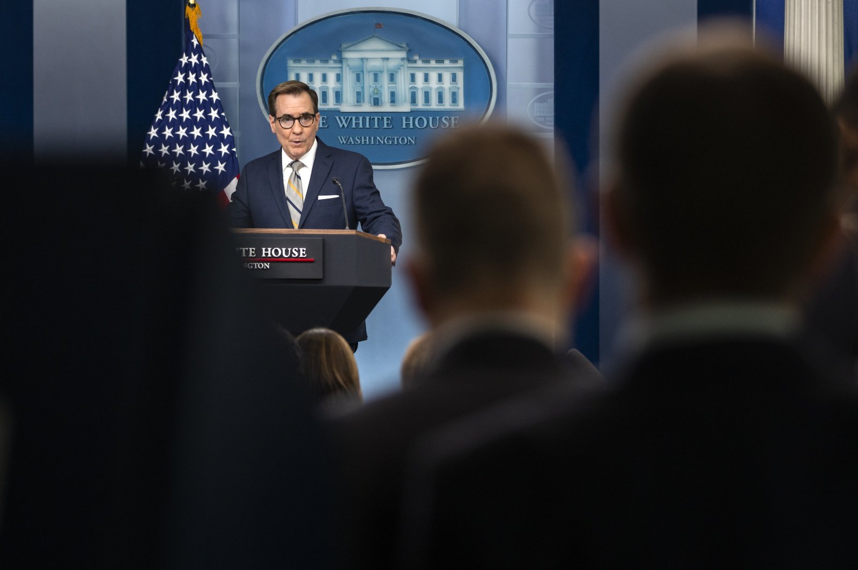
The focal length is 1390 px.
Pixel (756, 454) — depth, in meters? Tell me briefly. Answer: Its depth is about 1.76 m.
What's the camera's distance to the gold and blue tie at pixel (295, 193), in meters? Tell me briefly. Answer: 4.28 m or so.
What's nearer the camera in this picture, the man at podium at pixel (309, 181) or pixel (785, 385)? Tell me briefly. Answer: Going with pixel (785, 385).
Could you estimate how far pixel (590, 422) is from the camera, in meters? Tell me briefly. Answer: It's about 1.78 m away.
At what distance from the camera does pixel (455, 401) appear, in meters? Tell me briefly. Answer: About 1.91 m.
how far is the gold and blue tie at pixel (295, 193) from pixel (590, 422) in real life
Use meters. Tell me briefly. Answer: Approximately 2.62 m.
